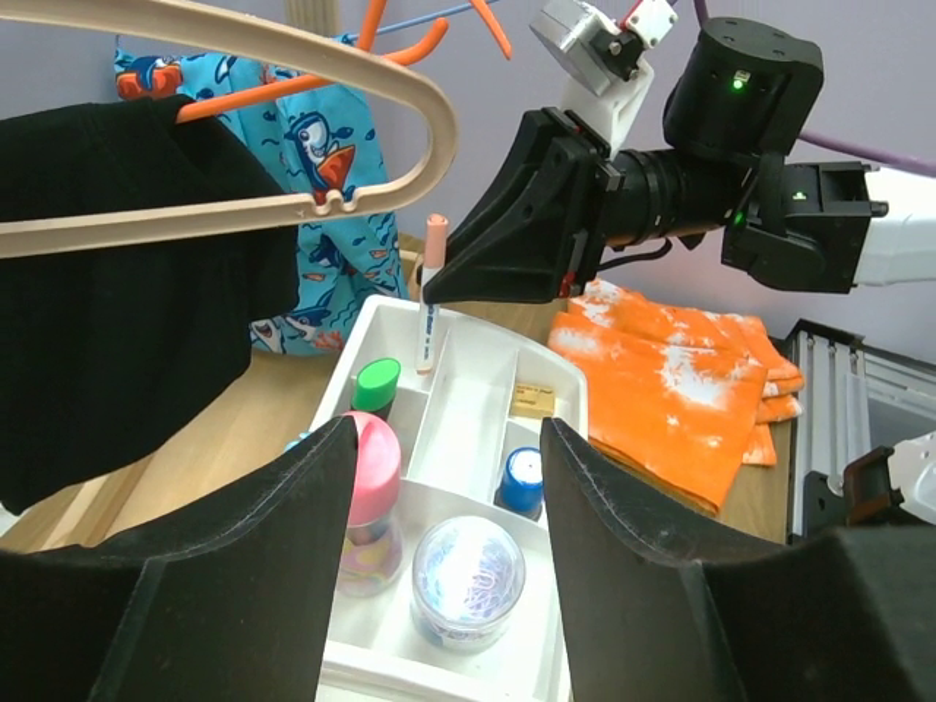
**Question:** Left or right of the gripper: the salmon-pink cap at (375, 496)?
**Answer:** Left

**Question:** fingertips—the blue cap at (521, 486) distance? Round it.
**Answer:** Approximately 19cm

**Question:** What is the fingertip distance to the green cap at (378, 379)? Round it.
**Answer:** Approximately 17cm

